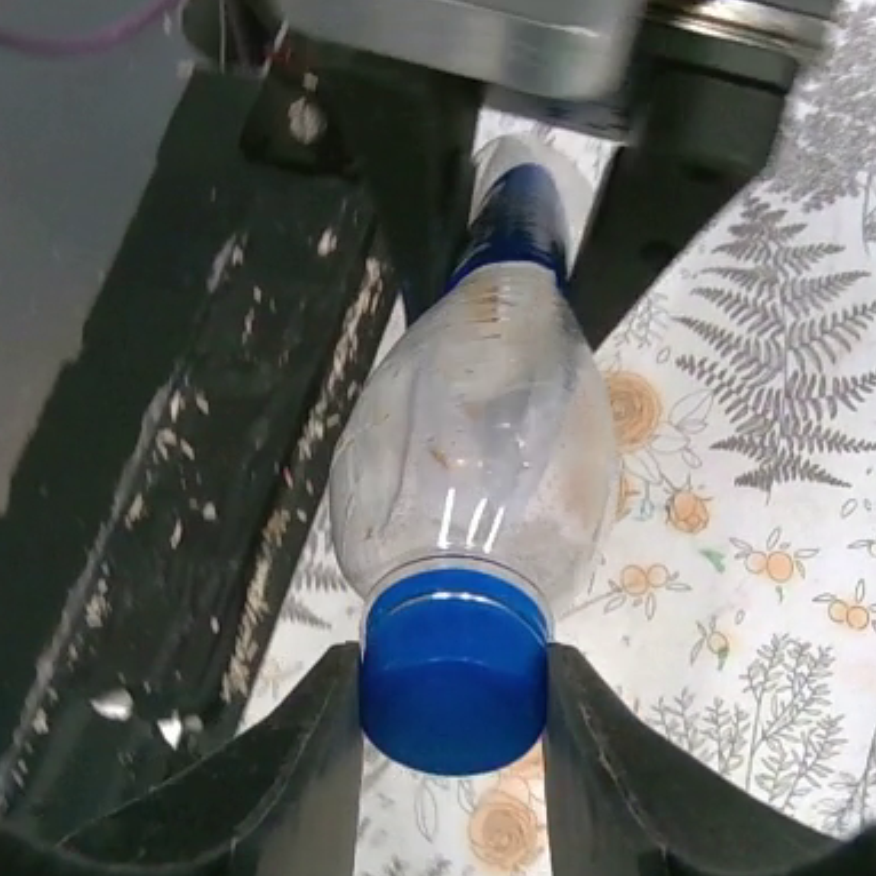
In the depth comparison of the blue Pepsi label seen at (x=518, y=227) and the blue cap seen at (x=456, y=639), the closer one is the blue cap.
The blue cap seen at (x=456, y=639) is roughly 0.03 meters across.
The real-world distance between the blue cap seen at (x=456, y=639) and the blue Pepsi label seen at (x=518, y=227) is approximately 0.11 meters.
